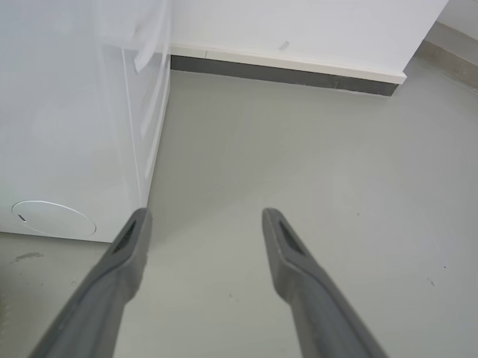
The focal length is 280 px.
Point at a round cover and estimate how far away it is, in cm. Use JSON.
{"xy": [53, 218], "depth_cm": 39.9}
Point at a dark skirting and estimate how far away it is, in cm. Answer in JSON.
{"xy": [281, 73], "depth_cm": 82.0}
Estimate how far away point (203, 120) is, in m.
0.716
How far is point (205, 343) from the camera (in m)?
0.414
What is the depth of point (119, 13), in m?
0.232
